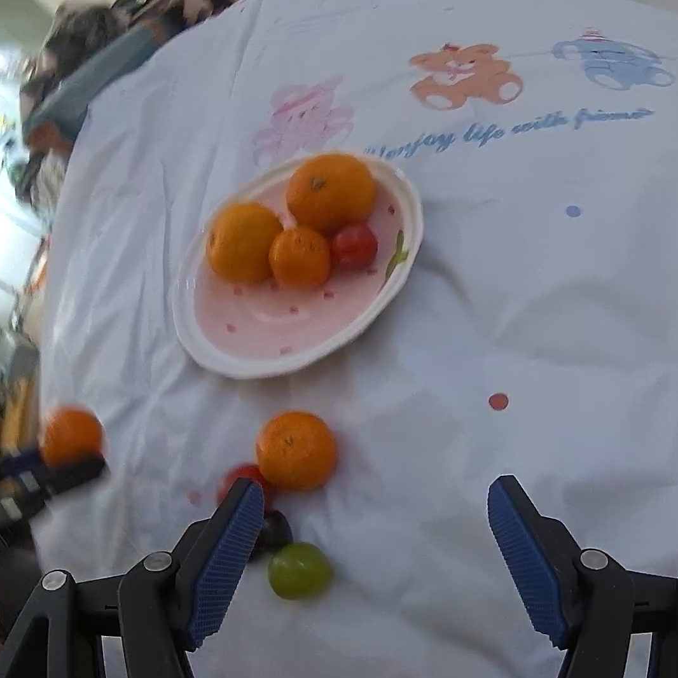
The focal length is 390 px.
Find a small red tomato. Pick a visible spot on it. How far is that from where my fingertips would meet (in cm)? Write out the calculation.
Where the fingertips would meet: pixel (379, 489), depth ≈ 12.9 cm
Small red tomato: pixel (355, 247), depth ≈ 24.0 cm
Ahead = object depth - fingertip depth = 24.0 - 12.9 = 11.1 cm
Right of the fingertips ≈ -1.4 cm
Down from the fingertips ≈ -12.2 cm
Distance = √(ahead² + right² + down²) = √(11.1² + (-1.4)² + (-12.2)²) = 16.6 cm
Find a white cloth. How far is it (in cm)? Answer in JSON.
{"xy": [613, 339], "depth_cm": 18.0}
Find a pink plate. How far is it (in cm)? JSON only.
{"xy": [214, 355], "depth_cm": 24.6}
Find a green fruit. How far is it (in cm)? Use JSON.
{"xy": [299, 569], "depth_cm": 17.4}
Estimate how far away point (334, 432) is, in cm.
21.8
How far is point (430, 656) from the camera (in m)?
0.152
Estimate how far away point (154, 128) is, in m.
0.415
